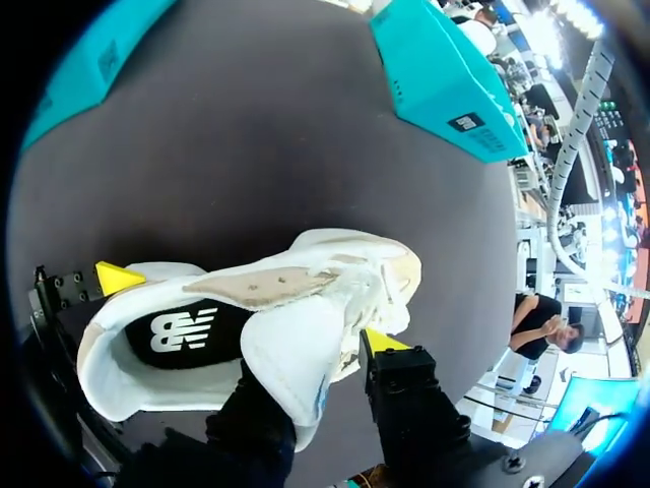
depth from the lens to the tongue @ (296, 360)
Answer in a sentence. It's roughly 86 millimeters from the lens.
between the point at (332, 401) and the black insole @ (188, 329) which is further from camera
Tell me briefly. The point at (332, 401), I'd say.
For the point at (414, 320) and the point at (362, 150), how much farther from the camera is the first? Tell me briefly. 48 millimeters behind.
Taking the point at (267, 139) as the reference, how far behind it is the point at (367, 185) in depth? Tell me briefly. 59 millimeters farther.
